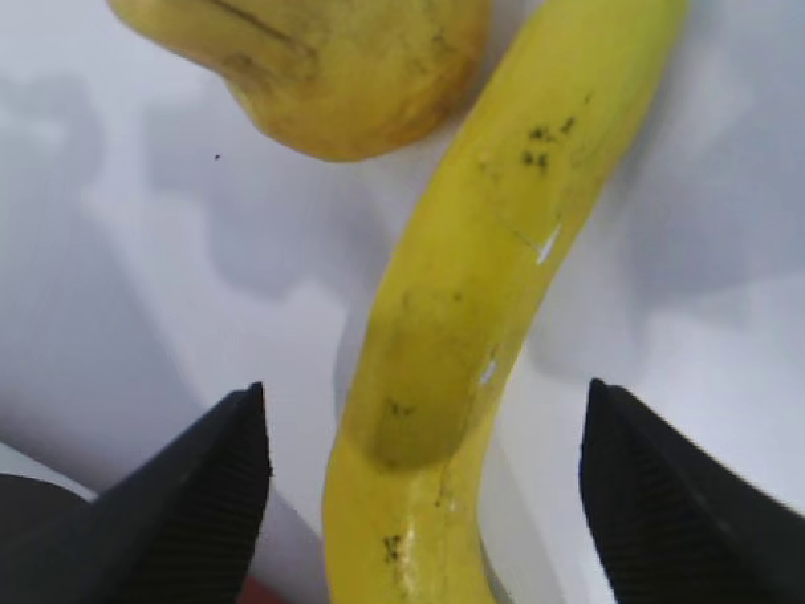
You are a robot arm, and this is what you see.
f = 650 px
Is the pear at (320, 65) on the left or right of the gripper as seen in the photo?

Left

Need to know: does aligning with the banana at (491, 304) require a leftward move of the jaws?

No

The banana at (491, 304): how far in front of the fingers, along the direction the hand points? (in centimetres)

2.2 centimetres

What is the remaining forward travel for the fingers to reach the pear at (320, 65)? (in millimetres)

39 millimetres

